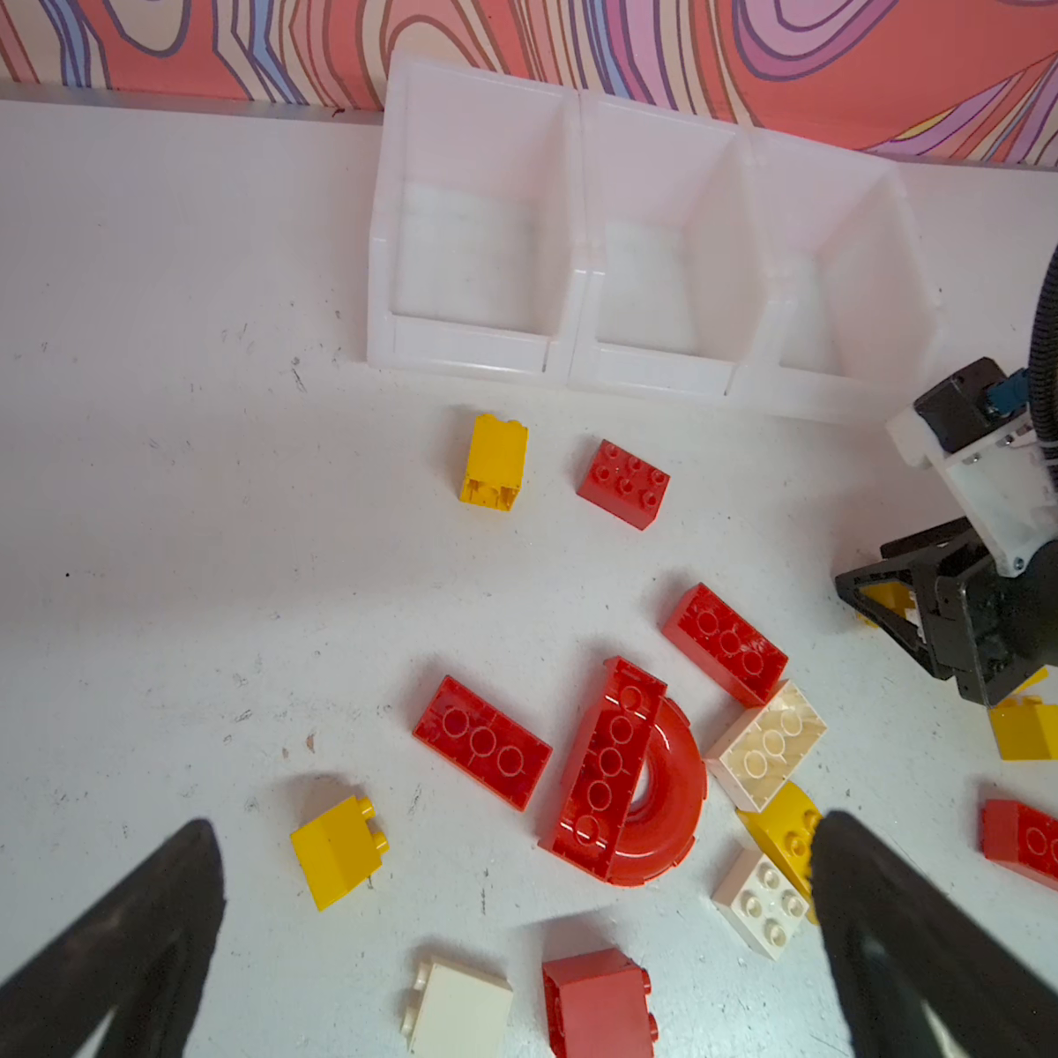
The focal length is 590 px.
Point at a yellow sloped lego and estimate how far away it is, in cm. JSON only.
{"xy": [342, 848], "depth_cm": 25.8}
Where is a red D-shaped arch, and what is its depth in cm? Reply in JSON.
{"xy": [628, 778], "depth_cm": 30.0}
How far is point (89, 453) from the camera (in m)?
0.32
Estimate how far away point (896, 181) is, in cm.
42.3
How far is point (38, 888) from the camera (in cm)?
25.3
